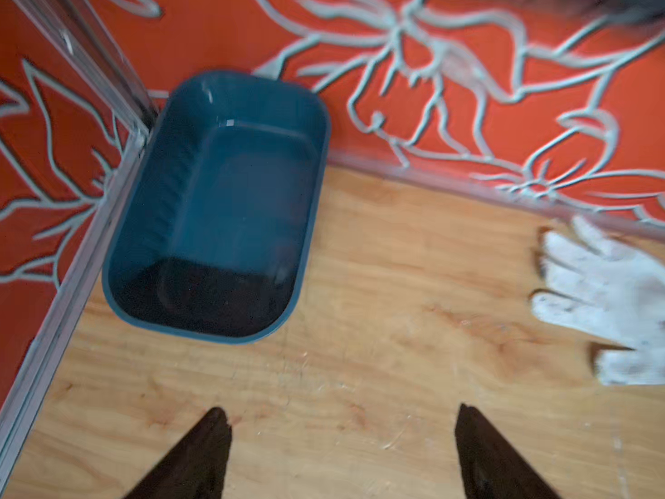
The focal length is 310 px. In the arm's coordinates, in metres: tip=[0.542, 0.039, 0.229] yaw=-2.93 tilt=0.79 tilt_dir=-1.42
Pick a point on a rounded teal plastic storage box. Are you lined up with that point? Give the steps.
Rounded teal plastic storage box: at (163, 183)
Spot straight below the gripper: (326, 378)
Offset right in the image: about -0.167 m
Offset up in the image: about 0.176 m
Image right, in the arm's axes = (cos(yaw), sin(yaw)) = (cos(-2.93), sin(-2.93)) = (-0.978, -0.210)
Image up, in the arm's axes = (-sin(yaw), cos(yaw)) = (0.210, -0.978)
Move = offset right * image right + offset up * image up = -0.167 * (-0.978, -0.210) + 0.176 * (0.210, -0.978) = (0.200, -0.137) m
Target = tip + move = (0.542, 0.039) + (0.200, -0.137) = (0.742, -0.098) m
Distance to move = sqrt(0.200^2 + (-0.137)^2) = 0.242 m
Lined up (within 0.02 m)? 0.242 >= 0.02, so no
